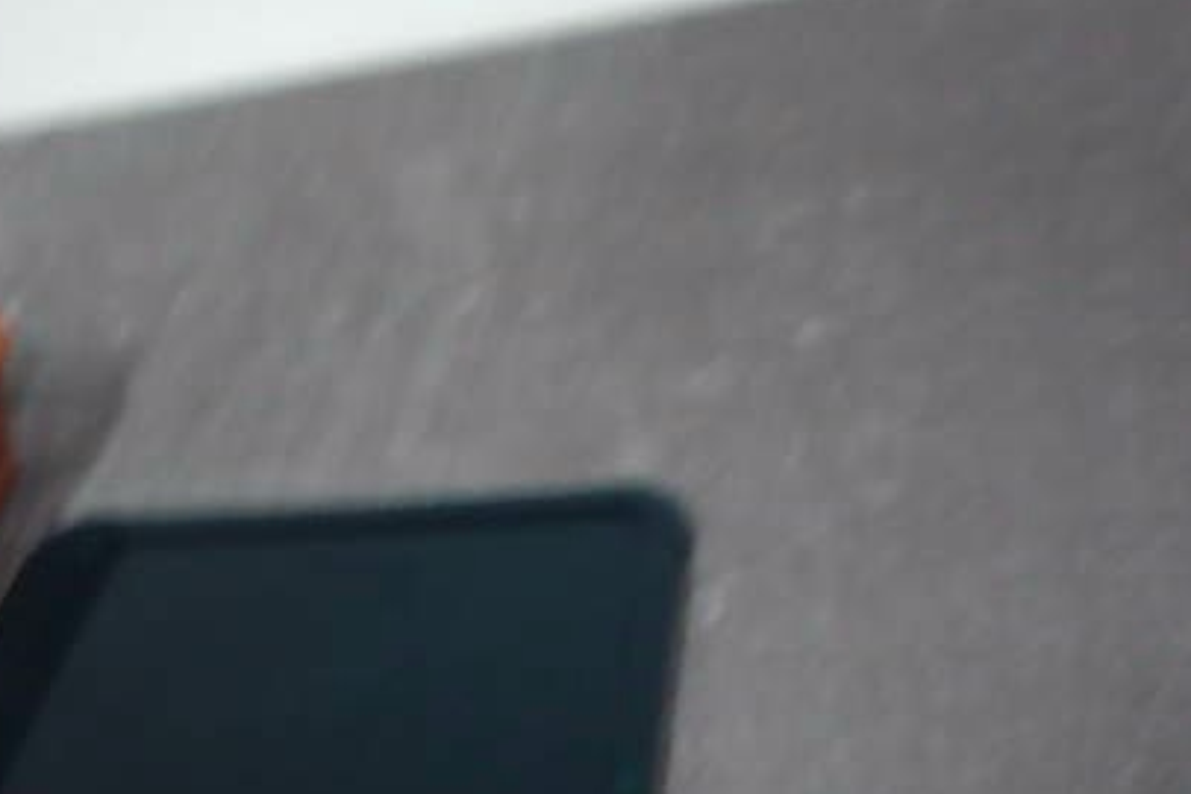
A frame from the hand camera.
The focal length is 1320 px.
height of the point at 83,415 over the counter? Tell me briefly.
Its height is 0.000 m.
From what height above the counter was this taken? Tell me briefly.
It's 0.334 m up.
